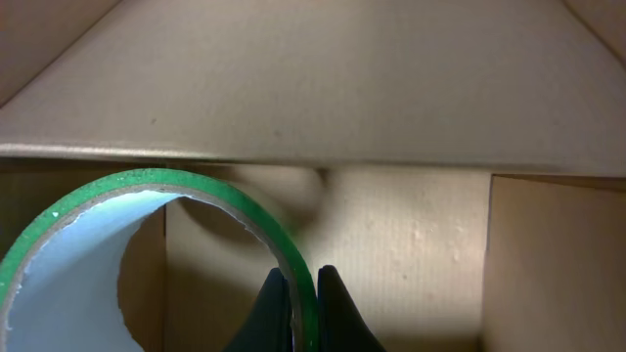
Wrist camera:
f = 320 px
The distance from the camera to the spot at pixel x=314, y=332 is 80mm.
The spot at pixel x=208, y=218 and the spot at pixel x=295, y=324 sit about 119mm from each other.
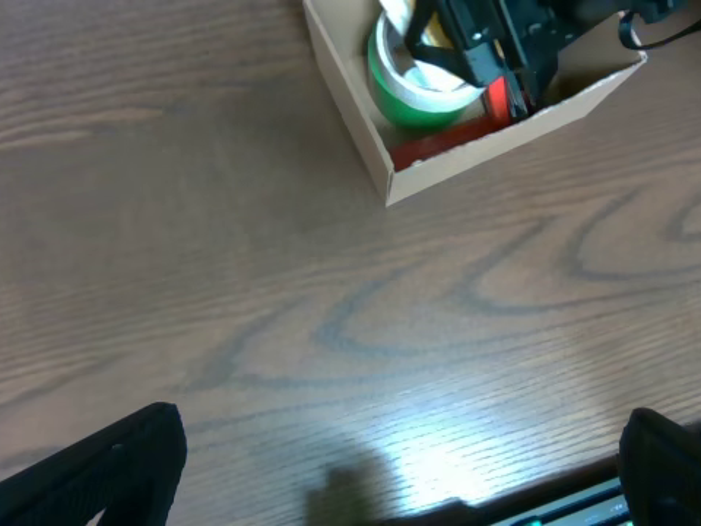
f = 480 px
The distance from the camera to the spot at pixel x=63, y=294 is 397mm.
The spot at pixel x=330, y=152 and the spot at pixel x=47, y=284 sit about 248mm from each other.
